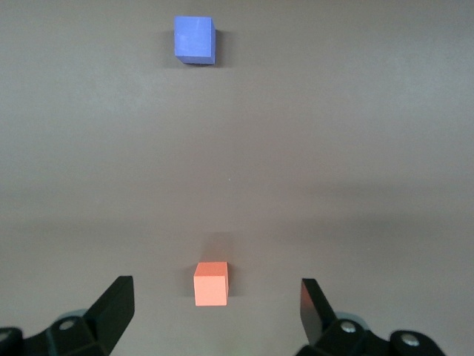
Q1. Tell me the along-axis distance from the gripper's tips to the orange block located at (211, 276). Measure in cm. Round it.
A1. approx. 37 centimeters

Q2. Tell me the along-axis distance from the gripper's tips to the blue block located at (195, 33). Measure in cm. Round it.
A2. approx. 33 centimeters

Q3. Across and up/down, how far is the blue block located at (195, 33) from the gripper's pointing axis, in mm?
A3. 56 millimeters left and 259 millimeters up

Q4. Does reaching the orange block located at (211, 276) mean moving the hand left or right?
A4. left

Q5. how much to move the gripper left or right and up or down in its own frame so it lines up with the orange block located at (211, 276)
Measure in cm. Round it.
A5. 4 centimeters left and 17 centimeters down

